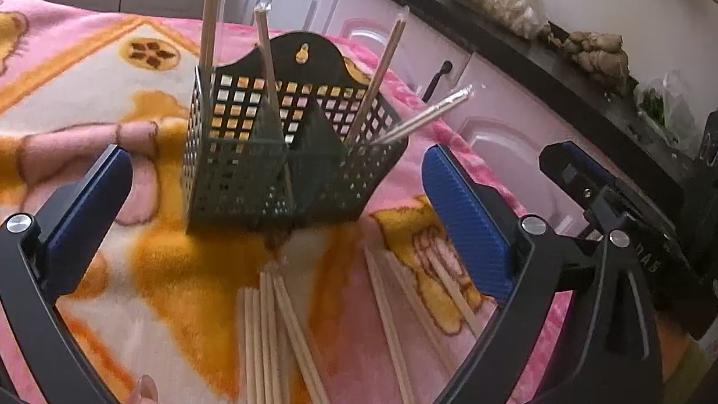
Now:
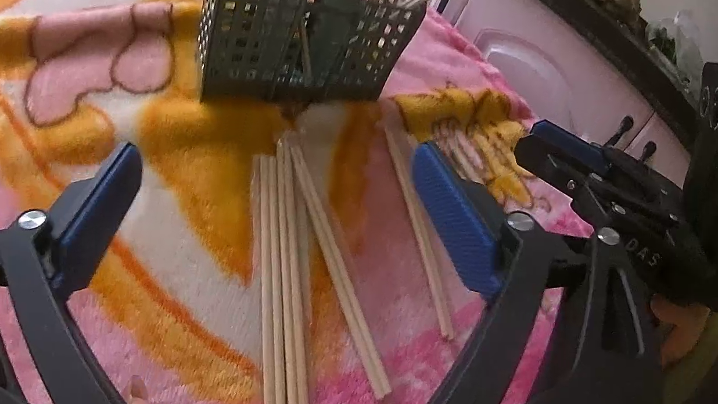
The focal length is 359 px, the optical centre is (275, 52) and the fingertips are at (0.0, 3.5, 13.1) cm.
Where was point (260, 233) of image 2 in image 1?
[245, 358]
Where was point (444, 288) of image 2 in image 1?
[414, 394]
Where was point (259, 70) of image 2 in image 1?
[244, 201]
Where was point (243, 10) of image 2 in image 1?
[228, 149]
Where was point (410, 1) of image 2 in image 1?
[390, 136]
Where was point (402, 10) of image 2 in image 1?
[381, 145]
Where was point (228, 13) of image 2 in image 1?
[212, 152]
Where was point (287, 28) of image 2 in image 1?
[269, 172]
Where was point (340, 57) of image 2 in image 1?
[320, 192]
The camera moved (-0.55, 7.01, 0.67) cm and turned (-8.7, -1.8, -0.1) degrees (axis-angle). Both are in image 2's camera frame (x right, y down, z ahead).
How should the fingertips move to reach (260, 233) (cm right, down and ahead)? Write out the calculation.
Same point in image 1: (245, 358)
Lens distortion: too large to triangulate
Estimated depth ≈ 20.3 cm
Right of the camera ≈ -0.9 cm
Down from the camera ≈ 11.2 cm
From the fingertips = (right, down, depth) - fingertips = (-0.9, 11.2, 20.3) - (0.0, 3.5, 13.1) = (-0.9, 7.7, 7.2) cm
Between the fingers? no
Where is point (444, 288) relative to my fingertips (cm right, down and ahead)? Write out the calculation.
Same point in image 1: (414, 394)
Lens distortion: too large to triangulate
Estimated depth ≈ 19.2 cm
Right of the camera ≈ 11.9 cm
Down from the camera ≈ 16.6 cm
From the fingertips = (right, down, depth) - fingertips = (11.9, 16.6, 19.2) - (0.0, 3.5, 13.1) = (11.9, 13.1, 6.1) cm
Between the fingers? no
